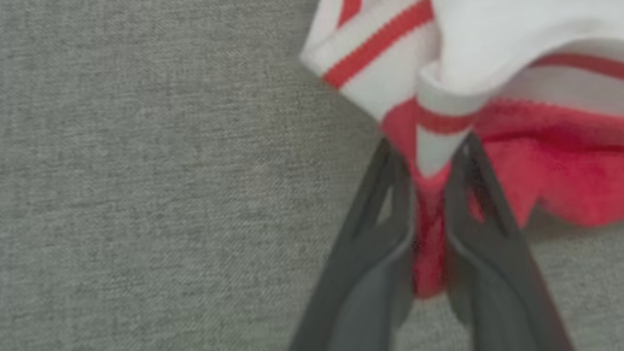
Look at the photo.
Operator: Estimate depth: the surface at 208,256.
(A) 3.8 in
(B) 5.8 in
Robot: (B)
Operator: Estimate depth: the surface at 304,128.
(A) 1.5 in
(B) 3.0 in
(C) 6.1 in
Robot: (C)
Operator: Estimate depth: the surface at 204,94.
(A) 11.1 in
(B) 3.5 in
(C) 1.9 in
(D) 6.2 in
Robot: (D)
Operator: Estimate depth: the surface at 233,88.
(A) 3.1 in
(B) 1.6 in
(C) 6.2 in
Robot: (C)
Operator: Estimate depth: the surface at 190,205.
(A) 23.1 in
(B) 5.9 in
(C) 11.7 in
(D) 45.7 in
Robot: (B)
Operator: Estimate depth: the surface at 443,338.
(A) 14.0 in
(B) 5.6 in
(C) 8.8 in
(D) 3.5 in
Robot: (B)
